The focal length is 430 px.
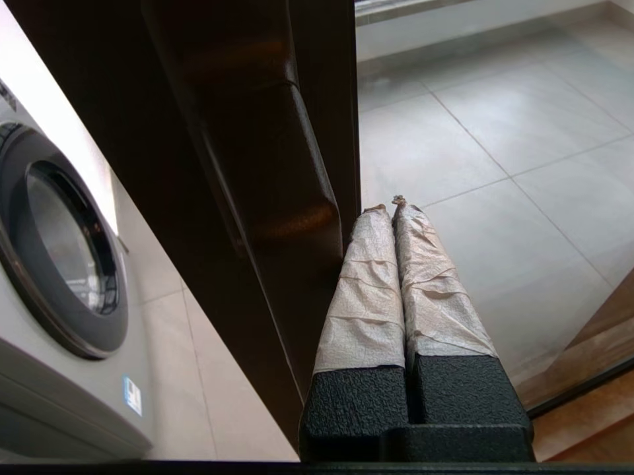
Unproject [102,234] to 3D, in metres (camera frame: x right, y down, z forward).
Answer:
(-0.489, -0.007, 1.024)

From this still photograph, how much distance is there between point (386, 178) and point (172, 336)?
92.2 cm

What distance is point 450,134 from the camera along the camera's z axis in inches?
68.85

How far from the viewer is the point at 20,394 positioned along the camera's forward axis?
682 millimetres

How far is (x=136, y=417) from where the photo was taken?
98.2 centimetres

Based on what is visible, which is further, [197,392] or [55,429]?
[197,392]

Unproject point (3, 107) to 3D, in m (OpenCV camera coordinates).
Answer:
(-0.530, -0.221, 0.773)

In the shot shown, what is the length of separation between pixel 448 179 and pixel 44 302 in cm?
135.0

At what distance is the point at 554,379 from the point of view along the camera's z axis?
1.110 m

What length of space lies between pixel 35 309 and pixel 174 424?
59.8 cm

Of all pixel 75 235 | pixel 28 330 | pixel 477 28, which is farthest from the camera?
pixel 477 28

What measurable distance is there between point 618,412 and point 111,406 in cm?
119.2

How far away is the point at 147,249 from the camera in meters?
1.506

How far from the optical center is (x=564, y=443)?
3.356 feet

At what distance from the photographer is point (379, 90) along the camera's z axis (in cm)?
185.8

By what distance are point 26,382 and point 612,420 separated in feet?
4.143

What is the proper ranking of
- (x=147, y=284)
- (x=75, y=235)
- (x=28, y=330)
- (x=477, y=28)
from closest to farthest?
(x=28, y=330) < (x=75, y=235) < (x=147, y=284) < (x=477, y=28)

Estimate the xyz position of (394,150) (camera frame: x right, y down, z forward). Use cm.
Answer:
(31.2, -35.0, 170.4)

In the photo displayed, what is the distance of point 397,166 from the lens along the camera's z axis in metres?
1.657

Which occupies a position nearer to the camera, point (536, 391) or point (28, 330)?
point (28, 330)

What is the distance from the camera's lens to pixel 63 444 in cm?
81.4

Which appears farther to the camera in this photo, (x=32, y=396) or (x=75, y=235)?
(x=75, y=235)

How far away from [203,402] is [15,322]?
634mm
